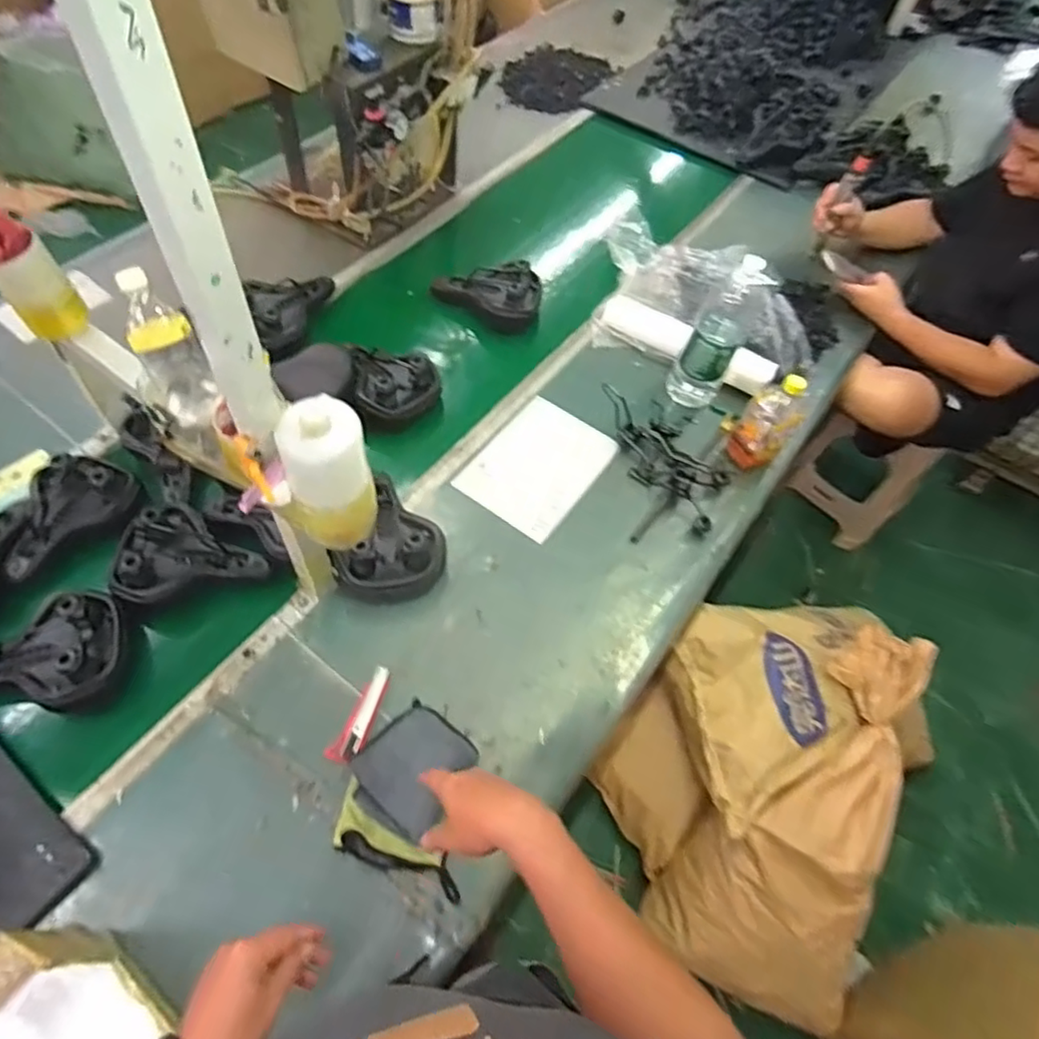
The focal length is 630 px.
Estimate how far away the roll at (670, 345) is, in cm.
140.3
